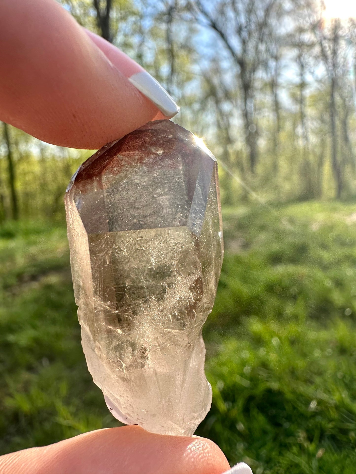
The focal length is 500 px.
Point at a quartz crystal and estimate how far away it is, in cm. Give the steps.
Position in the image: (148, 271)
Edges: (145, 124), (150, 430)
Size in the image = sqrt((150 - 145)^2 + (430 - 124)^2) = 306 px
Actual size: about 4.3 cm
Depth = focal length * actual size / size in the image = 500 * 4.3 / 306 = 7.0 cm
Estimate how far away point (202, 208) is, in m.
0.069
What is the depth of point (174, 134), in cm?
7.2
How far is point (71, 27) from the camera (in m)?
0.068
